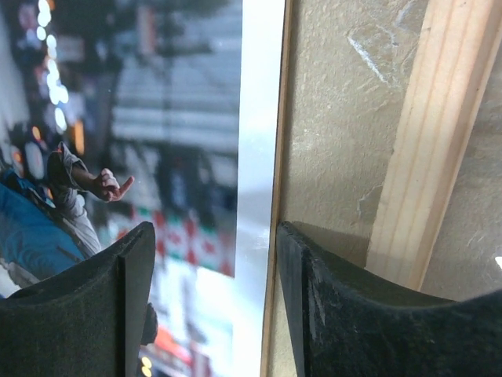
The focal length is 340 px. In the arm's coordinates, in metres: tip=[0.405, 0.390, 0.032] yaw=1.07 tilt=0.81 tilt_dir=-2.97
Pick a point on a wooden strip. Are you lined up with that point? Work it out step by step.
Wooden strip: pixel (463, 27)
Spot straight below the gripper: (232, 219)
Error right in the picture ≈ 0.078 m
Error up in the picture ≈ 0.076 m
Picture right, in the arm's axes = (cos(yaw), sin(yaw)) = (cos(1.07), sin(1.07)) = (0.480, 0.877)
Picture up, in the arm's axes = (-sin(yaw), cos(yaw)) = (-0.877, 0.480)
Move = error right × picture right + error up × picture up = 0.078 × (0.480, 0.877) + 0.076 × (-0.877, 0.480) = (-0.029, 0.105) m
Goal = tip + move = (0.405, 0.390) + (-0.029, 0.105) = (0.376, 0.495) m
Length of the move = √((-0.029)² + 0.105²) = 0.109 m
Lined up (within 0.02 m)? 0.109 ≥ 0.02, so no
